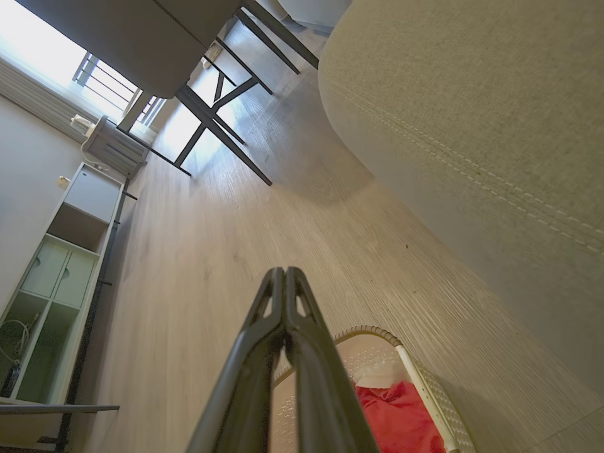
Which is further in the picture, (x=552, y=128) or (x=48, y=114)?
(x=48, y=114)

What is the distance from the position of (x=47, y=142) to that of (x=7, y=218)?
1180 mm

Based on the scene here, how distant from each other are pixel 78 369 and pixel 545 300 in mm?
2165

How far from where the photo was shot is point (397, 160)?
30.9cm

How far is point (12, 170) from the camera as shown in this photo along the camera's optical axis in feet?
7.508

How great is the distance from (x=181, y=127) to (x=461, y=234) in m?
2.810

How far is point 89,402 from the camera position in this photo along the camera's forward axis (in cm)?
137.7

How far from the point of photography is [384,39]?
12.38 inches

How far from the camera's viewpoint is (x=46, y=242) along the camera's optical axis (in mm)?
1646

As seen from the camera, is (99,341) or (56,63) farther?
(56,63)

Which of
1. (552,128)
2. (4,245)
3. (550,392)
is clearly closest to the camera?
(552,128)

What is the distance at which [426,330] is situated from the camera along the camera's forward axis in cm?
50.4

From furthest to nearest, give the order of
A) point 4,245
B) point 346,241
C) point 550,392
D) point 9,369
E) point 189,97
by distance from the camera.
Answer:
1. point 4,245
2. point 9,369
3. point 189,97
4. point 346,241
5. point 550,392

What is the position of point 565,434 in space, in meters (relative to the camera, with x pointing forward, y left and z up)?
(0.347, -0.294, -0.232)

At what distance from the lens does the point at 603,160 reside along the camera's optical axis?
163 millimetres

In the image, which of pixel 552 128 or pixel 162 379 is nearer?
pixel 552 128

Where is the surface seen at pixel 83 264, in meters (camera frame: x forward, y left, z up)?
(1.737, 1.296, -0.227)

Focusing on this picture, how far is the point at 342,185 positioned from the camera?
2.650ft

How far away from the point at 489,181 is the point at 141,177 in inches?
129.32

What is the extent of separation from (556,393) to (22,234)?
9.191ft

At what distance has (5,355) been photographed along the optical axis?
1.440 m

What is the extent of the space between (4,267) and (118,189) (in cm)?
95.1

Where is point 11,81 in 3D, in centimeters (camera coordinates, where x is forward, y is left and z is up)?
(267.0, 278.5, 139.3)
